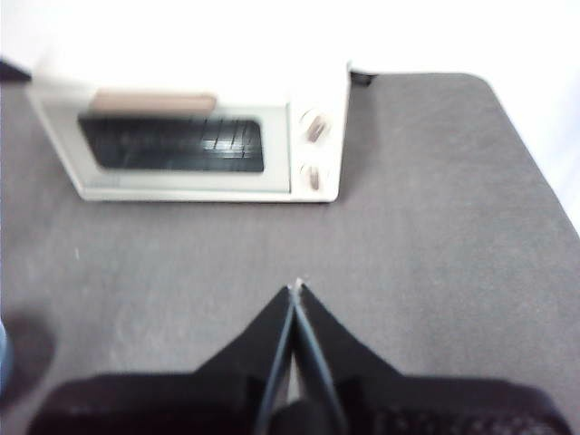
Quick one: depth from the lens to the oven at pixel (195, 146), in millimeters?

Approximately 514 mm

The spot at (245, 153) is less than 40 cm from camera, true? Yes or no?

No

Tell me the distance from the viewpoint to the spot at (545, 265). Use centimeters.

Approximately 52 cm

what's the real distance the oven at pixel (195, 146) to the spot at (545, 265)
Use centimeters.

Approximately 47 cm

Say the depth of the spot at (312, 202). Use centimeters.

Approximately 60 cm

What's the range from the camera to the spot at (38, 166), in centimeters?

Approximately 66 cm

